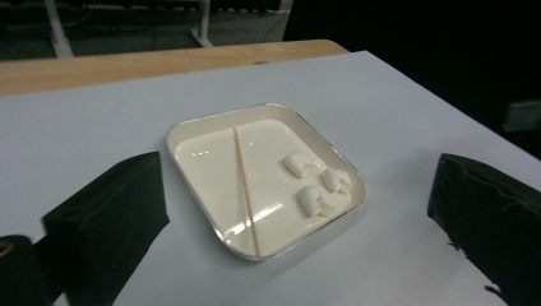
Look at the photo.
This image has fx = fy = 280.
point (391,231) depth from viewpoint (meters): 0.252
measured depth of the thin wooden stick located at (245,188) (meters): 0.244
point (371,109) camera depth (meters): 0.403
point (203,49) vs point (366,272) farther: point (203,49)
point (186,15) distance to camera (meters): 2.003
